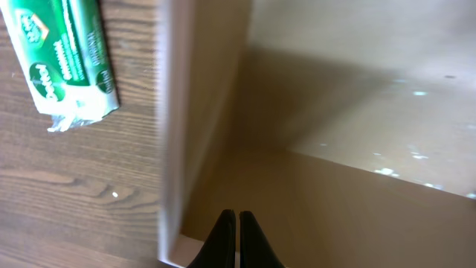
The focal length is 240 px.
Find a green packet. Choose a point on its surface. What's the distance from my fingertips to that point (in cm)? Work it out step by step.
Where the fingertips would meet: pixel (236, 220), depth ≈ 9.5 cm
Green packet: pixel (55, 28), depth ≈ 14.2 cm
Ahead = object depth − fingertip depth = 14.2 − 9.5 = 4.7 cm
Right of the fingertips ≈ -10.9 cm
Down from the fingertips ≈ -9.7 cm
Total distance = √(ahead² + right² + down²) = √(4.7² + (-10.9)² + (-9.7)²) = 15.3 cm
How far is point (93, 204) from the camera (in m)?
0.261
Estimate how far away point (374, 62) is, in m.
0.135
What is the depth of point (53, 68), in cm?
15.4
